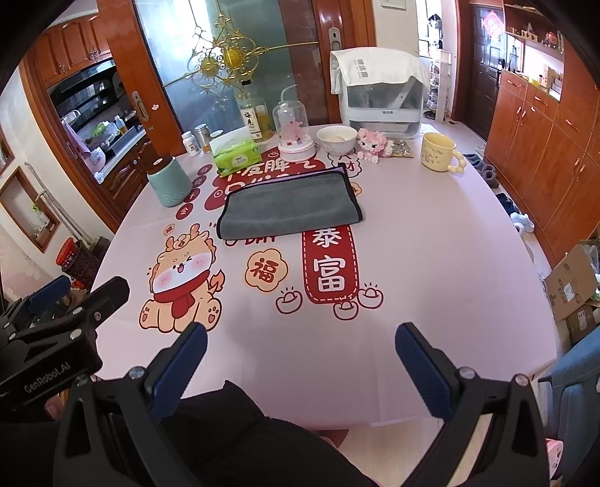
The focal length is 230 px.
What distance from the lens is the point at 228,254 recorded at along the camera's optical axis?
1.460 ft

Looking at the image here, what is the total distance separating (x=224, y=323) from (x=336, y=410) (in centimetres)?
22.7

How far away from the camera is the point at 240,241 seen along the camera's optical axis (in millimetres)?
461

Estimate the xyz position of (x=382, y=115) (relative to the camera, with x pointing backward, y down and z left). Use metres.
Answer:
(-0.544, -0.413, -0.237)

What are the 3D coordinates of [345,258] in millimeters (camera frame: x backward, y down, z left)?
(-399, 2, -78)

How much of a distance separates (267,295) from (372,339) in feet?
0.605

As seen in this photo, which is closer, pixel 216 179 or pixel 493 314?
pixel 493 314

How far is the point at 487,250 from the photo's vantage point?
0.354 metres

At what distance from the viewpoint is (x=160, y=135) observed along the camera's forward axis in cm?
75.5

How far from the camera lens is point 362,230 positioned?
1.406 feet

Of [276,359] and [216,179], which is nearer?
[276,359]

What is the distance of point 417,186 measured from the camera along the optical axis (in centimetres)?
48.3

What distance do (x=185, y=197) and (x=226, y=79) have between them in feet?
1.554

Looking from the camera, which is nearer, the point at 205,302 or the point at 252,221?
the point at 205,302

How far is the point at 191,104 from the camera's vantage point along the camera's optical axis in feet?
2.212

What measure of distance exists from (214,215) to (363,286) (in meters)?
0.384

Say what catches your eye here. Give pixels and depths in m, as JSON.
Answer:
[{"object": "pink plush toy", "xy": [371, 144], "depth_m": 0.521}, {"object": "cloth", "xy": [380, 67], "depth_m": 0.428}, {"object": "bottle label", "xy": [250, 119], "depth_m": 0.649}, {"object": "white bowl", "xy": [336, 139], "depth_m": 0.575}]

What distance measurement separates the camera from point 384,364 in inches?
11.28
